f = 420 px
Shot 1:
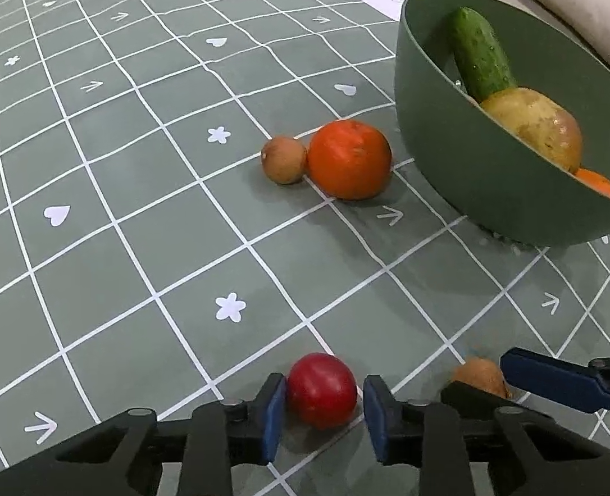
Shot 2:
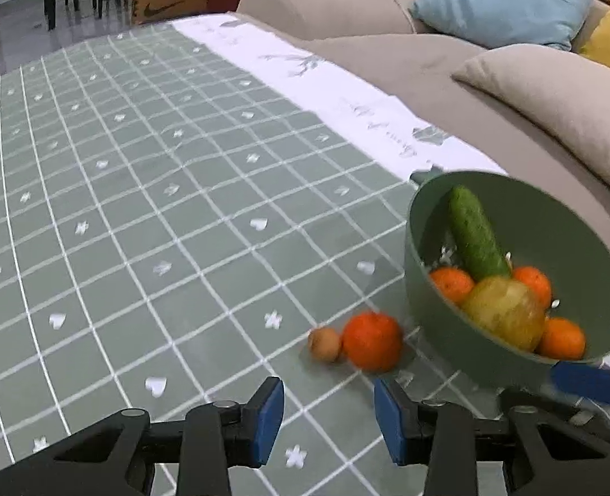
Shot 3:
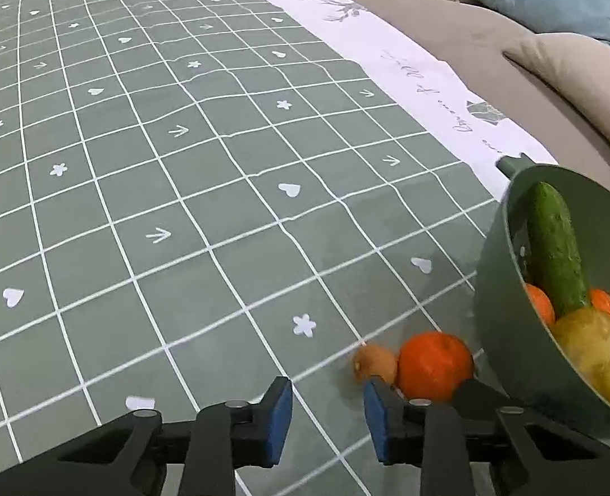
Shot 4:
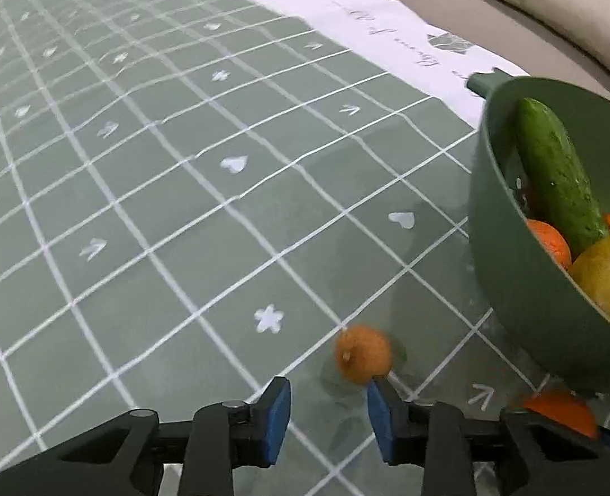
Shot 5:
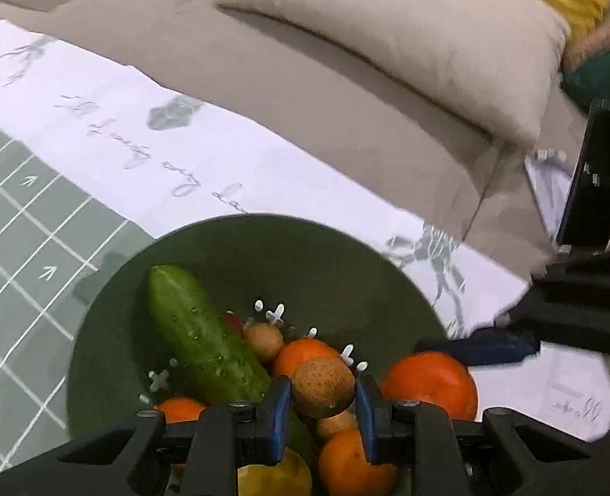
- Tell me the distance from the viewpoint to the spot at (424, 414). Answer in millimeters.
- 93 mm.
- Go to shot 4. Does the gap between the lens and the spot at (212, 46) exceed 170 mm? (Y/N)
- Y.
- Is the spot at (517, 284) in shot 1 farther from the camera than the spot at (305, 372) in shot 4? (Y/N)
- Y.
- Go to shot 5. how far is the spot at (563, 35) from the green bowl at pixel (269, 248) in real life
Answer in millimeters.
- 658 mm.
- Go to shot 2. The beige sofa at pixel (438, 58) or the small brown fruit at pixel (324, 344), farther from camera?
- The beige sofa.
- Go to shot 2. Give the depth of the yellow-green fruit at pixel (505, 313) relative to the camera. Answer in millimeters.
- 237 mm.
